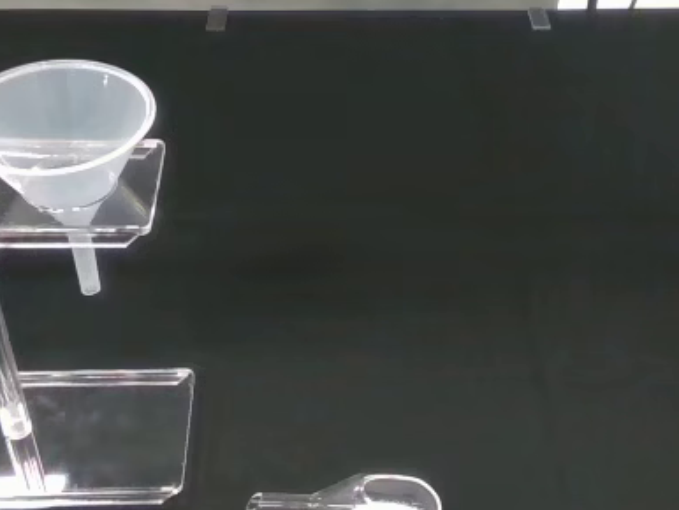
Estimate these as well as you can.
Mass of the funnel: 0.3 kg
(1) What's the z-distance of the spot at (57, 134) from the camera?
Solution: 21.0 inches
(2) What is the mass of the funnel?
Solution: 0.3 kg
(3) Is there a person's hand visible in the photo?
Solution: No, no person's hand is visible.
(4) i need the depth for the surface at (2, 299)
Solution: 28.7 inches
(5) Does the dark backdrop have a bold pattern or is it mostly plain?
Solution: The dark backdrop is mostly plain, without any bold pattern.
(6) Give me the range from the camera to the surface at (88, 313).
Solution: 28.3 inches
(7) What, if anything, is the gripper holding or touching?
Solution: Nothing that can be seen
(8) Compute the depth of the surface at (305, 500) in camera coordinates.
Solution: 23.5 inches
